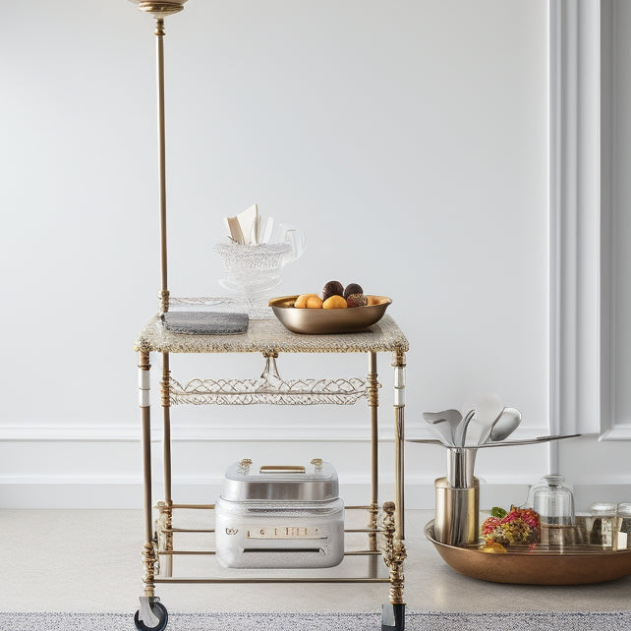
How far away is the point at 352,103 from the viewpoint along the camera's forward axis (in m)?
3.22

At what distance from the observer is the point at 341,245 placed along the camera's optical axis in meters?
3.27

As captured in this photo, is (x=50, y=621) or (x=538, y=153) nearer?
(x=50, y=621)

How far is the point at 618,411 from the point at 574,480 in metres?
0.28

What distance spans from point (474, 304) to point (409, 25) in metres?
0.98

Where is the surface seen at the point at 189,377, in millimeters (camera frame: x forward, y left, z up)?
(3310, 443, -219)

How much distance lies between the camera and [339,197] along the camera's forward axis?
3.25m

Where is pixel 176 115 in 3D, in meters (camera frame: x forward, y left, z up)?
(3.24, 0.48, 0.69)

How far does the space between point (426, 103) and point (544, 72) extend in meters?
0.41

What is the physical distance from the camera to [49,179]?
326cm

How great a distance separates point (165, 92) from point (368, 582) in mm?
1791

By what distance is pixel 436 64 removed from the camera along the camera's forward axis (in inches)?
126

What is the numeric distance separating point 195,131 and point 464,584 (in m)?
1.72

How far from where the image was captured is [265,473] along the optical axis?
101 inches

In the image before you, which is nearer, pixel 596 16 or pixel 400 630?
pixel 400 630

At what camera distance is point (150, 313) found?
10.8 ft

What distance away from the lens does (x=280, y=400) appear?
106 inches

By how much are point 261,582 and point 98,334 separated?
4.13ft

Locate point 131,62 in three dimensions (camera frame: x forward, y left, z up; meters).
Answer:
(3.21, 0.63, 0.86)

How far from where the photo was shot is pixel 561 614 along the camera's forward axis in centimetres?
248
